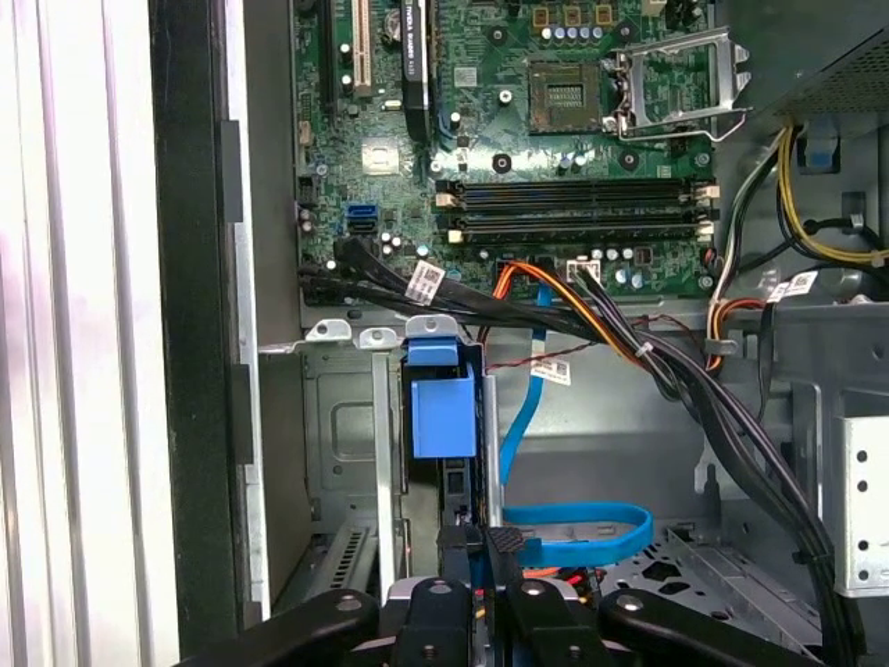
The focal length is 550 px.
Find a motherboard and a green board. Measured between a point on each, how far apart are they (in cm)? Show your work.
Motherboard: at (459, 145), depth ~ 32.3 cm
Green board: at (482, 63), depth ~ 32.4 cm
Difference in the image plane ~ 5.1 cm
Depth difference = 32.4 - 32.3 = 0.1 cm
Distance = sqrt(difference in the image plane**2 + depth difference**2) = sqrt(5.1**2 + 0.1**2) = 5.1 cm
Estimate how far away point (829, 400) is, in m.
0.235
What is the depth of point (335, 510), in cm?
33.8
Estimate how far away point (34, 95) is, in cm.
34.1
